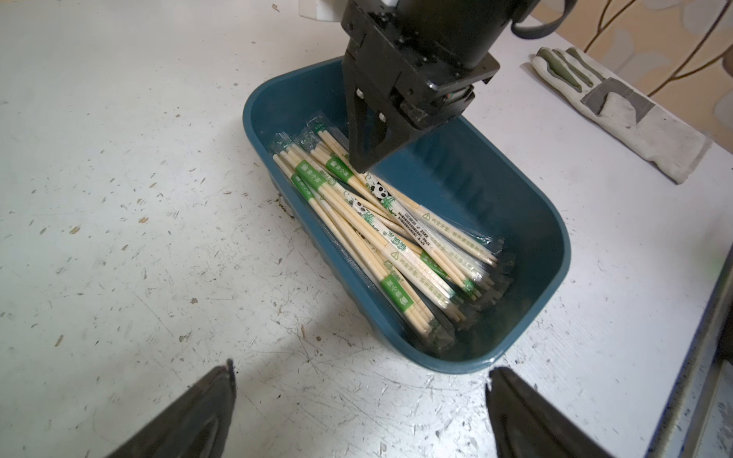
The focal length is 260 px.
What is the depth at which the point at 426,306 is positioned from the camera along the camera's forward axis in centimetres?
21.7

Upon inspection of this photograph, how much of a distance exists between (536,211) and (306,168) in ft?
0.649

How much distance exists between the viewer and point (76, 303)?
0.177 m

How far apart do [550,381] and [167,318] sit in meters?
0.290

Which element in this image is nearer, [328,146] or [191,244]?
[191,244]

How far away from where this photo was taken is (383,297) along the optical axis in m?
0.220

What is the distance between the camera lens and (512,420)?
0.270 ft

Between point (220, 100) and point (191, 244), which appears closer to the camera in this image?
point (191, 244)

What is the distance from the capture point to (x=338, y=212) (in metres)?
0.240

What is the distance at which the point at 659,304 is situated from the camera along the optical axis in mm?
259

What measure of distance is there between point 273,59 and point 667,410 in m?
0.503

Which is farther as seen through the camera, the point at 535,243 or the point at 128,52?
the point at 128,52

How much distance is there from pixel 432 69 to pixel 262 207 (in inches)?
6.70

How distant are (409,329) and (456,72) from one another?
16.8 centimetres

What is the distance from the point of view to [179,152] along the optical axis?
0.246 metres

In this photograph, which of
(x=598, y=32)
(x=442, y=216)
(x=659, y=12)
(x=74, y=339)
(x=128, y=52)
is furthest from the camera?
(x=598, y=32)

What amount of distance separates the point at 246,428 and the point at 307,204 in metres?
0.161

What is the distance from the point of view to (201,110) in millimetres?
273

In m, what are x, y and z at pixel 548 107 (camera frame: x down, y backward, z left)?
(-0.165, -0.386, -0.262)

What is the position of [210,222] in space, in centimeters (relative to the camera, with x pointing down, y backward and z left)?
(-0.5, -22.0, 13.1)

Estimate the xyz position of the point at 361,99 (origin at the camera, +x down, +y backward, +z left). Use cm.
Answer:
(-8.7, -19.0, 0.3)

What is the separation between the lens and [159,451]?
6.1cm

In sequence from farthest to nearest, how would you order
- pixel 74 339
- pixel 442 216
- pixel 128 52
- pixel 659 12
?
1. pixel 659 12
2. pixel 128 52
3. pixel 442 216
4. pixel 74 339
